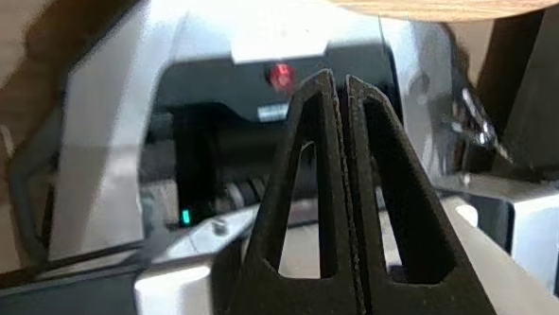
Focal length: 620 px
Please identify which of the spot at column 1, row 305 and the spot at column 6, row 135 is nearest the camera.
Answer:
the spot at column 1, row 305
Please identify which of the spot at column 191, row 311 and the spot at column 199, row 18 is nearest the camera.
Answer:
the spot at column 191, row 311
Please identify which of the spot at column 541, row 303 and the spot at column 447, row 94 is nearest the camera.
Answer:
the spot at column 541, row 303
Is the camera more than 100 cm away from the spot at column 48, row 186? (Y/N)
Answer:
N
